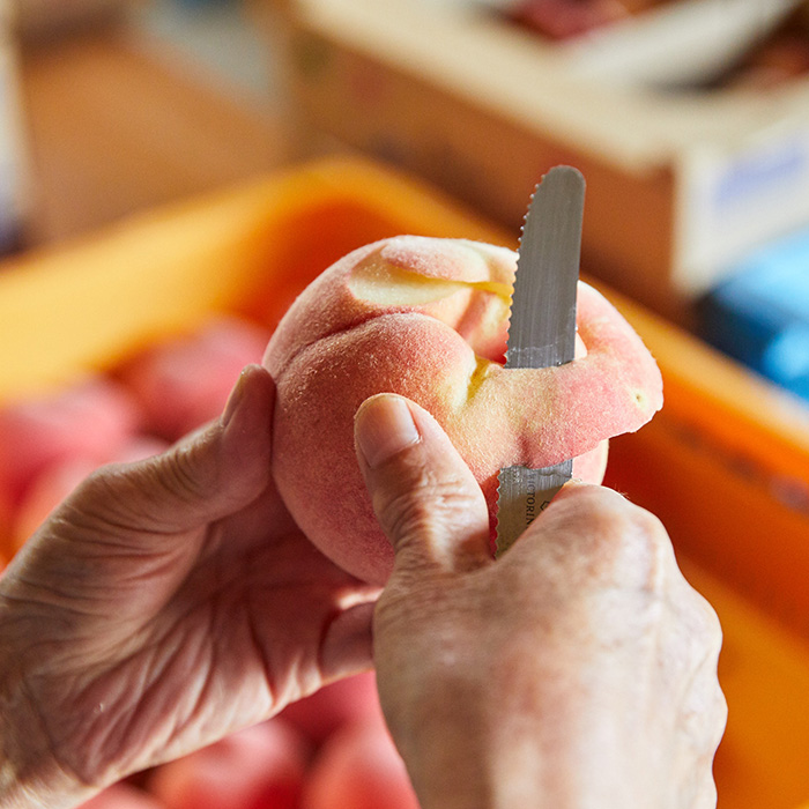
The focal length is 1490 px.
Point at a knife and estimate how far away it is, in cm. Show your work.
Position in the image: (542, 328)
Edges: (501, 554), (559, 165)
Apparent size = sqrt((559 - 501)**2 + (554 - 165)**2) = 393 px
Actual size ~ 9.0 cm
Depth = focal length * actual size / apparent size = 1490 * 9.0 / 393 = 34.1 cm
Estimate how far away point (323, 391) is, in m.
0.360
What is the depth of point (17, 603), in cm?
43.4
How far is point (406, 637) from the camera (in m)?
0.335
